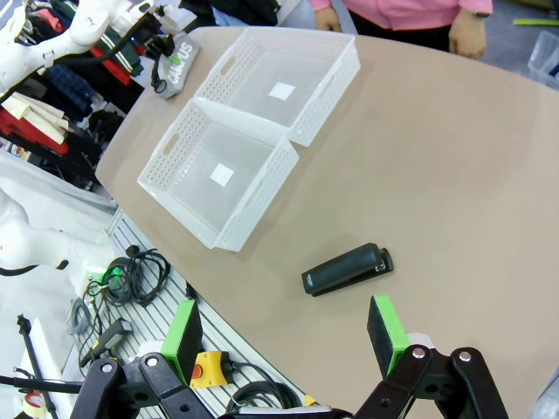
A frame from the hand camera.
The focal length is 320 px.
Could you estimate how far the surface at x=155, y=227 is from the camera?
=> Estimated at 65.7cm.
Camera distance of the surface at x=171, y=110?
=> The camera is 78.9cm from the surface at x=171, y=110.
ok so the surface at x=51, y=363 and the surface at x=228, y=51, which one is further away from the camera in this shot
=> It's the surface at x=51, y=363.
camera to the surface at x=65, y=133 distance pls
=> Its depth is about 158.8cm.
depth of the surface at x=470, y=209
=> I'd estimate 37.3cm.
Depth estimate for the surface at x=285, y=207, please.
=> It's about 51.5cm away.
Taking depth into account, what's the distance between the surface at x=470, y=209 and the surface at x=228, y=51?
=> About 57.1cm.
